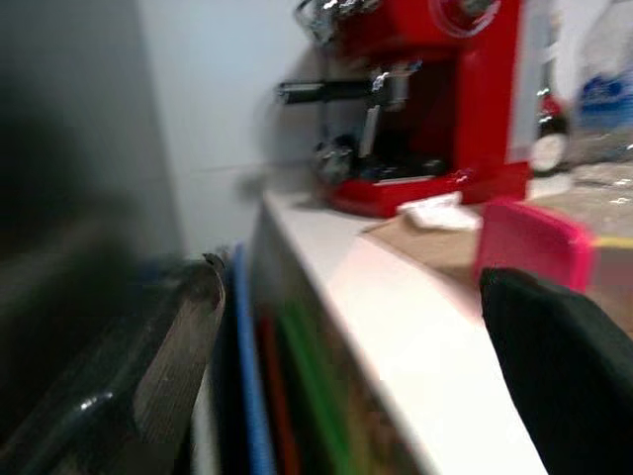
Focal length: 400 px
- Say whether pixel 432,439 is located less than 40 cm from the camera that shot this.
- yes
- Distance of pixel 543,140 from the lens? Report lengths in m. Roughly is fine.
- 0.62 m
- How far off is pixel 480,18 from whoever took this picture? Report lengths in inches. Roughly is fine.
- 17 in
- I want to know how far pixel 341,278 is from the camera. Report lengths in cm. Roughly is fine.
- 34 cm
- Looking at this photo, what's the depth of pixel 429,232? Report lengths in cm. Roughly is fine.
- 42 cm
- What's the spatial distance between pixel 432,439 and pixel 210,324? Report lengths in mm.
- 129 mm
